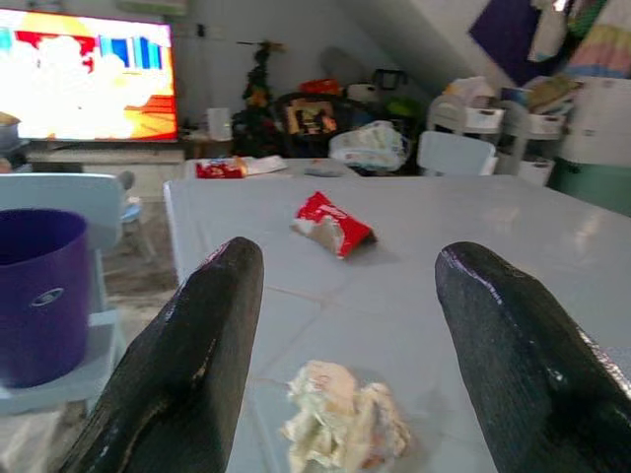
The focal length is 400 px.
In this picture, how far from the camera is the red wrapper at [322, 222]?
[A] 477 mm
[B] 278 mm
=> [A] 477 mm
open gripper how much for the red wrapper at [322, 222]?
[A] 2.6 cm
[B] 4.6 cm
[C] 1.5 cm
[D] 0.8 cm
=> [B] 4.6 cm
